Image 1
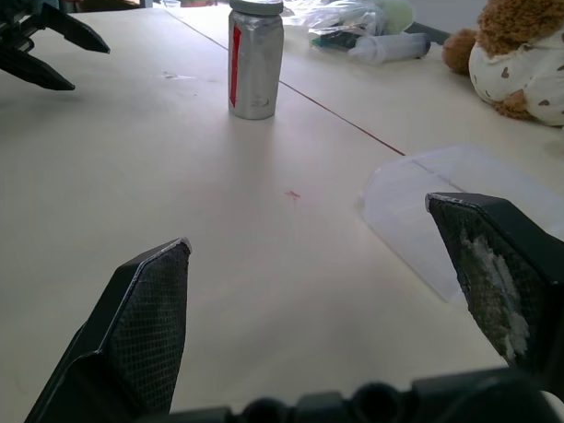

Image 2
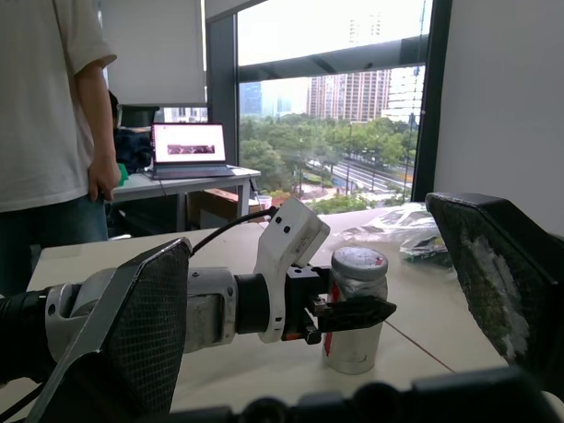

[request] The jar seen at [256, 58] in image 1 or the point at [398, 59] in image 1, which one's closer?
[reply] It looks like the jar seen at [256, 58] in image 1 is nearer.
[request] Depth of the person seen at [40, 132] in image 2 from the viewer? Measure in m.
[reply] About 0.86m from the camera.
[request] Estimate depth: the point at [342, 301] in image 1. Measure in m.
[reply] Around 0.20m.
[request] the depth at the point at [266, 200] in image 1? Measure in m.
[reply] About 0.27m from the camera.
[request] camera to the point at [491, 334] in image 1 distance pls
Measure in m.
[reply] About 0.07m from the camera.
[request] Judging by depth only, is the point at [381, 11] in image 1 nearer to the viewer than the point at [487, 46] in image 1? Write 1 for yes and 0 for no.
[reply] 0
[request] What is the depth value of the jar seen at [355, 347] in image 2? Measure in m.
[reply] About 0.34m.
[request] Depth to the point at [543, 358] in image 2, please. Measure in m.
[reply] 0.06m or so.
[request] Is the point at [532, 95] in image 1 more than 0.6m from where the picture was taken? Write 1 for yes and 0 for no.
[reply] 0
